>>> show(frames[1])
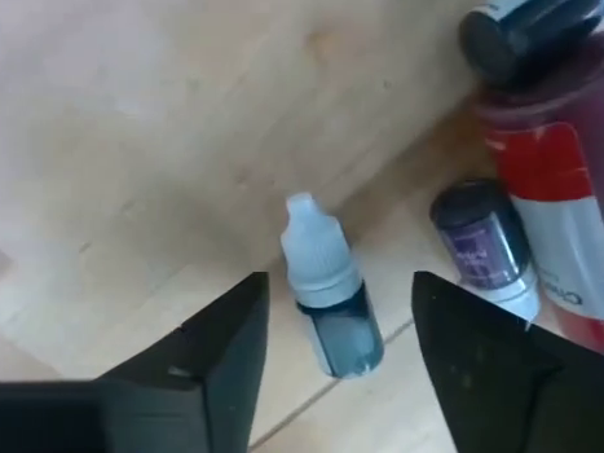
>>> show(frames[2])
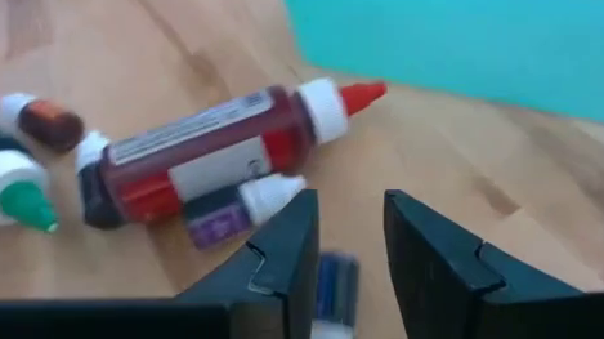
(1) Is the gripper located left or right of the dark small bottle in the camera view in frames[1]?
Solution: Left.
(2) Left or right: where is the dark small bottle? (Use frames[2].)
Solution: Left.
